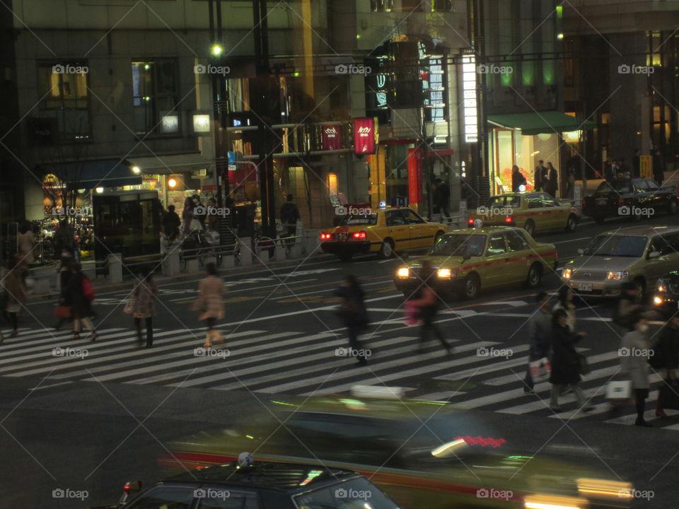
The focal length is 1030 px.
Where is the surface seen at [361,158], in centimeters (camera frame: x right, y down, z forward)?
(101, -434, 4672)

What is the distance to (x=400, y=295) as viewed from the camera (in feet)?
82.6

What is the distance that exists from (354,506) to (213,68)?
31721 mm

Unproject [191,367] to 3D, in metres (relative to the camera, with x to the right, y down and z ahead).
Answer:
(-2.60, 1.99, 18.06)

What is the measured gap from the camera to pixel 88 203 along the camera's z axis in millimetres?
37375

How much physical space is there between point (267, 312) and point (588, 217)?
24209 millimetres

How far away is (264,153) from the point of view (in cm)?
3691

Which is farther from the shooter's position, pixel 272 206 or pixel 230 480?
pixel 272 206

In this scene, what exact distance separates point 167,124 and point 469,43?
13.4m

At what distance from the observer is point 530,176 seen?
57.1 meters

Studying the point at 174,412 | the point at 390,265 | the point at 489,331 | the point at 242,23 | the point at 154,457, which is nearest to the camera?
the point at 154,457

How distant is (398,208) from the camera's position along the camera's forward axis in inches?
1328

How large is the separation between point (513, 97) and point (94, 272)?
31.3 metres

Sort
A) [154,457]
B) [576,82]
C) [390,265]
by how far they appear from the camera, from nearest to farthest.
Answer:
[154,457]
[390,265]
[576,82]

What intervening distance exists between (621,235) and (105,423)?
1364 cm

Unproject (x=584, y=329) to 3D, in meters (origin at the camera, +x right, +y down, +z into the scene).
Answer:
(4.73, 1.45, 19.89)

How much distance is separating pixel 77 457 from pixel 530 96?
159ft

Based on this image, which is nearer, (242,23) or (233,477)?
(233,477)

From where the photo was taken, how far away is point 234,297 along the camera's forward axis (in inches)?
1051

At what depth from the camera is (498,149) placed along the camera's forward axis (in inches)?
2157

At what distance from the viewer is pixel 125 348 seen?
2036 centimetres

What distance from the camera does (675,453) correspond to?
1176 centimetres

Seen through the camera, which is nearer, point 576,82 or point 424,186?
point 424,186
